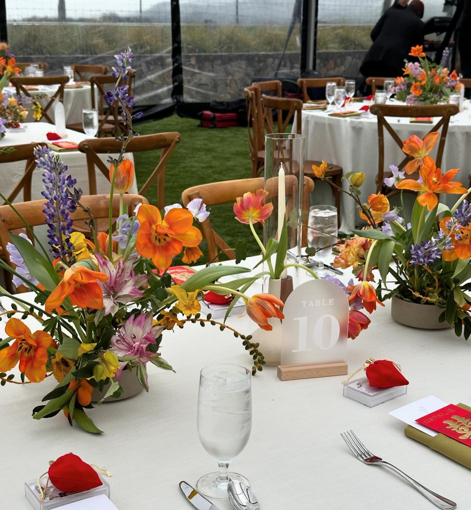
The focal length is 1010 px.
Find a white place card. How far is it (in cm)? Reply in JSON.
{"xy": [419, 413], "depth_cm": 151.0}
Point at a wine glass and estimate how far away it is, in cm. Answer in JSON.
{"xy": [223, 423], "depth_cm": 126.0}
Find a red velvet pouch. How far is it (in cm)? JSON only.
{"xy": [73, 474], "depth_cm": 131.2}
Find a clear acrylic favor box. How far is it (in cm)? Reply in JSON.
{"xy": [371, 393], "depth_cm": 156.6}
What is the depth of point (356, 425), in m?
1.501
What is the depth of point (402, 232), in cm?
185.1
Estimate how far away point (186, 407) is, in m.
1.551
